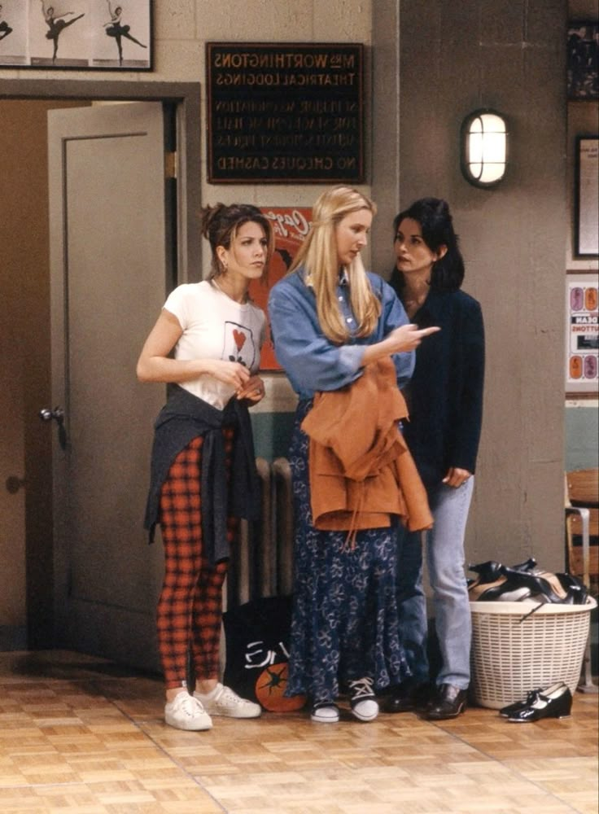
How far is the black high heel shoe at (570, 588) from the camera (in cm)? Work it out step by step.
Edges: (556, 573), (586, 602)
Actual size across the view: about 13.4 cm
Size in pixels = sqrt((586 - 556)^2 + (602 - 573)^2) = 42 px
Focal length: about 3050 px
Distance from the camera = focal length * actual size / size in pixels = 3050 * 13.4 / 42 = 973.1 cm
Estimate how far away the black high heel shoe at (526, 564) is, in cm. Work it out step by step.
Edges: (515, 570), (536, 561)
Actual size across the view: about 7.4 cm
Size in pixels = sqrt((536 - 515)^2 + (570 - 561)^2) = 23 px
Distance from the camera = focal length * actual size / size in pixels = 3050 * 7.4 / 23 = 981.3 cm
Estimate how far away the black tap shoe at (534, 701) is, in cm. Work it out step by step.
Edges: (499, 714), (572, 698)
Actual size across the view: about 23.5 cm
Size in pixels = sqrt((572 - 499)^2 + (714 - 698)^2) = 75 px
Distance from the camera = focal length * actual size / size in pixels = 3050 * 23.5 / 75 = 955.7 cm
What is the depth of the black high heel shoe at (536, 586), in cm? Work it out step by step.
Edges: (506, 583), (563, 588)
Actual size across the view: about 18.4 cm
Size in pixels = sqrt((563 - 506)^2 + (588 - 583)^2) = 57 px
Distance from the camera = focal length * actual size / size in pixels = 3050 * 18.4 / 57 = 984.6 cm
